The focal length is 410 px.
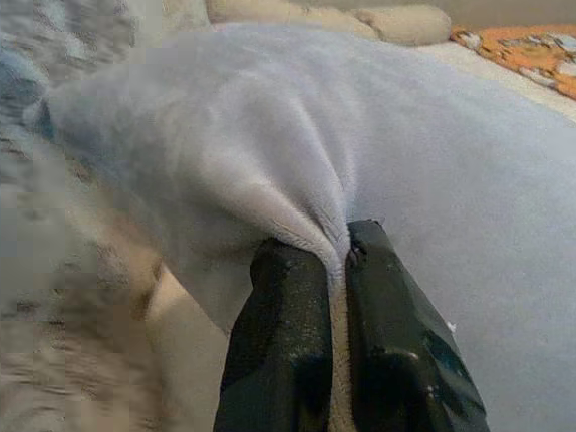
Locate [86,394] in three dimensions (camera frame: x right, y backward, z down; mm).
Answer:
(-117, -242, 104)

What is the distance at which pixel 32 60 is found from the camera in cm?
27.9

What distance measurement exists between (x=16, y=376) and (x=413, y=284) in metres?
0.214

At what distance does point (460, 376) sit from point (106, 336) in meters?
0.289

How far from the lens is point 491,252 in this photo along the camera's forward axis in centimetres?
10.6

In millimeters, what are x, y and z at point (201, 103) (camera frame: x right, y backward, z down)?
(-27, -126, -35)

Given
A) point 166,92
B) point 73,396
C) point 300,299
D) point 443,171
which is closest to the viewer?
point 300,299

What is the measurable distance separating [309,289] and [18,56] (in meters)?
0.283

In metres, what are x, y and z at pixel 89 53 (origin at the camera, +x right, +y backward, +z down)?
(-0.176, -0.362, -0.145)

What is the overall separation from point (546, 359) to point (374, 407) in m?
0.050

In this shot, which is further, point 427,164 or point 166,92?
point 166,92

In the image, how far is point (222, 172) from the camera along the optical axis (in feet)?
0.316

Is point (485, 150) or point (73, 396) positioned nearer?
point (485, 150)

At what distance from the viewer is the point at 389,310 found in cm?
6.5

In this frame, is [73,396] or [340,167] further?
[73,396]

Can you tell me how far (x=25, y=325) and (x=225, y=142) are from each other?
0.625 ft

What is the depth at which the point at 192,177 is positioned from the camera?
10.6cm

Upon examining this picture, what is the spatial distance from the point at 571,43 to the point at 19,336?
55.97 inches

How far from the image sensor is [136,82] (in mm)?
168

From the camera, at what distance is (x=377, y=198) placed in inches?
4.31

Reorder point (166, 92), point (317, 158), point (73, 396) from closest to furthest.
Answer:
point (317, 158) → point (166, 92) → point (73, 396)

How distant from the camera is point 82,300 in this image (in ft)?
0.908

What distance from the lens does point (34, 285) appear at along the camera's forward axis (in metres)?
0.236
